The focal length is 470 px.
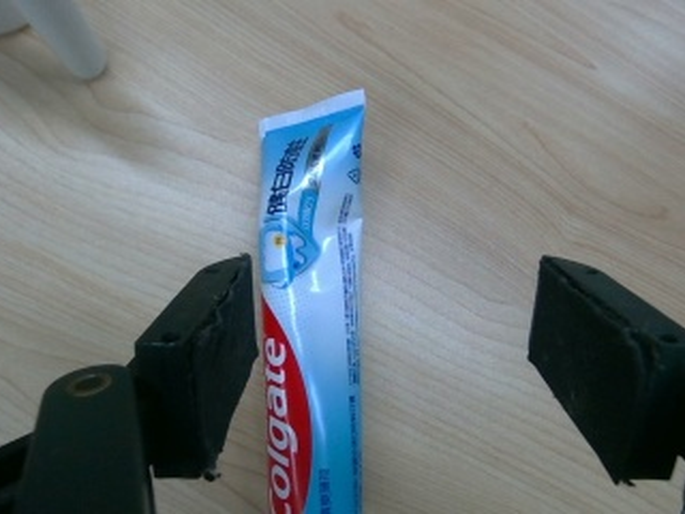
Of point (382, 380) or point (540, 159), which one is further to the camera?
point (540, 159)

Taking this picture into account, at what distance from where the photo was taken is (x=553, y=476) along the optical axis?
226mm

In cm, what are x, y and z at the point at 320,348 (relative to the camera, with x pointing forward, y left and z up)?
(18.7, 0.9, -3.6)

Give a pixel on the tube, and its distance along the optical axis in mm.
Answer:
(313, 322), 188 mm

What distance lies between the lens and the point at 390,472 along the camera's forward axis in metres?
0.214

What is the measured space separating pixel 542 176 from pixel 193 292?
220 millimetres

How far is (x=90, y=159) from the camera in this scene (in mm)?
215

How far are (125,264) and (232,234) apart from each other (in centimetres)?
4.8

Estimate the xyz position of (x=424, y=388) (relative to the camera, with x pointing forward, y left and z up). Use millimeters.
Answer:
(222, -40, -63)

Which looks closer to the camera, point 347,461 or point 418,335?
point 347,461

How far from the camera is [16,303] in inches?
7.88

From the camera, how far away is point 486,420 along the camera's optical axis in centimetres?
22.5

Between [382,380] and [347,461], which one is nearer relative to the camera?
[347,461]

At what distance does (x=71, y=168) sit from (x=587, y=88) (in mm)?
275

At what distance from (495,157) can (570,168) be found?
4.5 cm

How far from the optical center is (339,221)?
20.5 cm

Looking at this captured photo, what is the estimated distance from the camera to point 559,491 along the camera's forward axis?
0.739 ft

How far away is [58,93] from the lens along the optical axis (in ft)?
0.714
